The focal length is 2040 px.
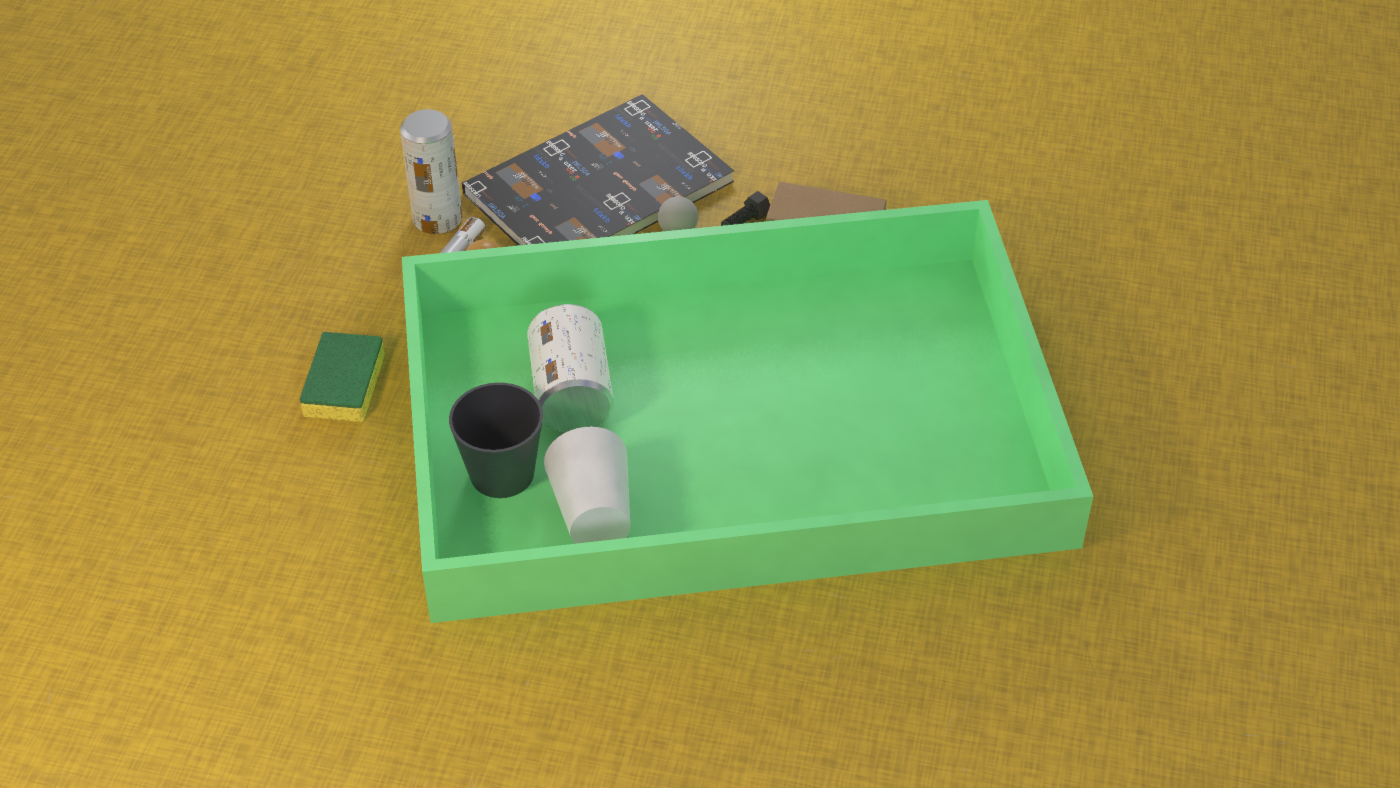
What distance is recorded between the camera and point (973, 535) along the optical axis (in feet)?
6.063

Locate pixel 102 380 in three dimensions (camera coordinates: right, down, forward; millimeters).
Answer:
(-594, -13, 2029)

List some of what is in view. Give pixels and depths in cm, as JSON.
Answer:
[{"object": "ball", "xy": [677, 214], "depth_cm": 213.9}]

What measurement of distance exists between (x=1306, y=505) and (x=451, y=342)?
848 millimetres

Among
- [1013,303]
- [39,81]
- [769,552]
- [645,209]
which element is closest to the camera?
[769,552]

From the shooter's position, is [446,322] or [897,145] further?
[897,145]

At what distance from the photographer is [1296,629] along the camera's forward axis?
1.824 m

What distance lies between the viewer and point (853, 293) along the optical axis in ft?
6.919

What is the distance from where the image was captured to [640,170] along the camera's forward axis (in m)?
2.218

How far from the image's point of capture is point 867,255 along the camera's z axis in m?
2.116

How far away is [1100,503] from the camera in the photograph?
1923 mm

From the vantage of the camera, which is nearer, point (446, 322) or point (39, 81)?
point (446, 322)

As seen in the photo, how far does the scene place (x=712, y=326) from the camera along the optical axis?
2076mm

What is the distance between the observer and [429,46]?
2.392 metres

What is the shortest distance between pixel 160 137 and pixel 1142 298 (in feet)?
3.575

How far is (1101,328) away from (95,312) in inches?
40.50

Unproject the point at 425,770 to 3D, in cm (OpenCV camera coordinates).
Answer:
(-23.2, 31.8, 172.4)

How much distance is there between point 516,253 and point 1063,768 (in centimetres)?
74.3
